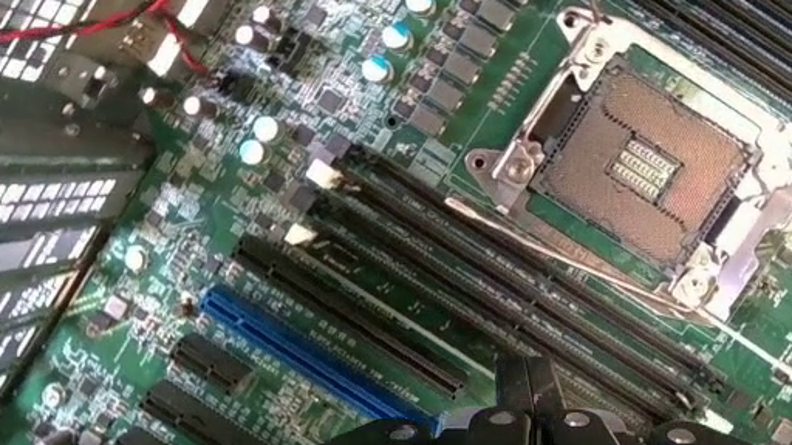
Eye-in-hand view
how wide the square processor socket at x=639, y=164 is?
about 58 mm

